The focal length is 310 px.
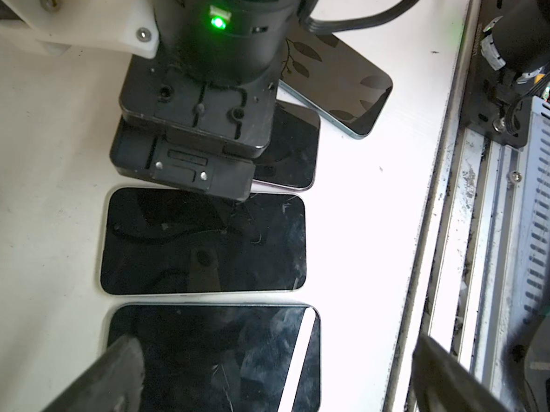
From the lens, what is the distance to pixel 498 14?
328 mm

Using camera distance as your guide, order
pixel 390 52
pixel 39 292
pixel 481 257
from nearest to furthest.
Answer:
pixel 39 292, pixel 481 257, pixel 390 52

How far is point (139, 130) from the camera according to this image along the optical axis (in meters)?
0.142

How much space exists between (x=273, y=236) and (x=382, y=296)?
101 mm

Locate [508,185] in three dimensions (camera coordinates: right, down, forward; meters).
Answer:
(0.226, -0.019, 0.297)

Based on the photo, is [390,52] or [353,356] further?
[390,52]

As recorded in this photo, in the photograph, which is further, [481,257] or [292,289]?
[481,257]

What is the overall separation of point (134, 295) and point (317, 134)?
18.2 centimetres

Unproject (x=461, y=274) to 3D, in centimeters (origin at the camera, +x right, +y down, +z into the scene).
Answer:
(16.4, 5.5, 27.6)

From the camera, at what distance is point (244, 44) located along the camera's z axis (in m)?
0.107

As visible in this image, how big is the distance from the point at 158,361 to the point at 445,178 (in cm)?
27.5

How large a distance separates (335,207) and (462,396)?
0.196 meters

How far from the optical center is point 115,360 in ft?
0.282

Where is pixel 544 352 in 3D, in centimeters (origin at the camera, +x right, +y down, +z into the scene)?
(21.6, 10.8, 25.6)

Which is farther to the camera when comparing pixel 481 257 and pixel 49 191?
pixel 481 257

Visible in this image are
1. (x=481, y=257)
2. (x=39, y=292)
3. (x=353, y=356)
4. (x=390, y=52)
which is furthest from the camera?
(x=390, y=52)

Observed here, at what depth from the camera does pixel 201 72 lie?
127 mm

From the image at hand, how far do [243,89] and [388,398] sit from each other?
0.236 m

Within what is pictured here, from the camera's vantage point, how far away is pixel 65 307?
0.217 meters

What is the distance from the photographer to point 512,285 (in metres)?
0.279

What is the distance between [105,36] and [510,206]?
345 millimetres

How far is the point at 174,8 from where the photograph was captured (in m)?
0.100

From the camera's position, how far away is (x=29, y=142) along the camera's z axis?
0.748 ft
